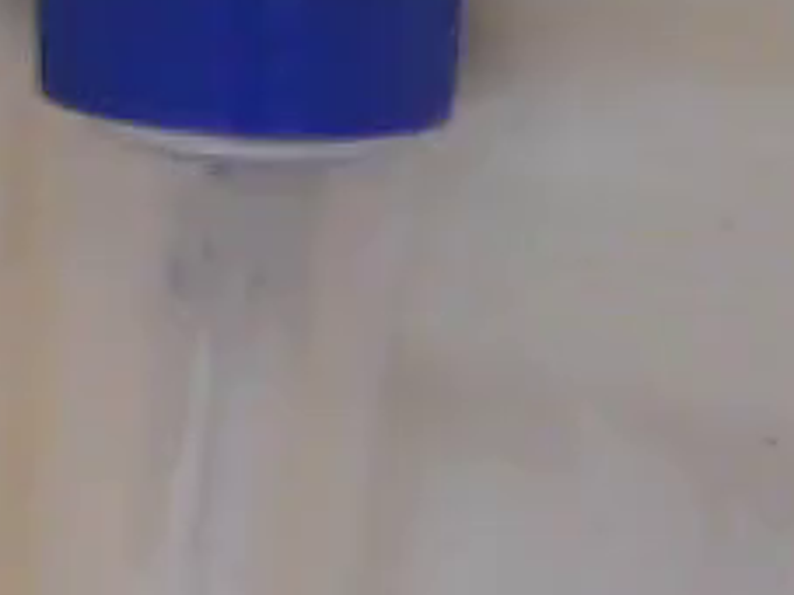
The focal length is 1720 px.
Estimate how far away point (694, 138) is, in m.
0.141
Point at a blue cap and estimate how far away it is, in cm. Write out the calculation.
Location: (246, 33)
Endpoints: (39, 11), (457, 51)
Size in pixels = sqrt((457 - 39)^2 + (51 - 11)^2) = 420 px
Actual size: about 3.2 cm
Depth = focal length * actual size / size in pixels = 1720 * 3.2 / 420 = 13.1 cm
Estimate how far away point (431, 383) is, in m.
0.154
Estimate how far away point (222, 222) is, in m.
0.155
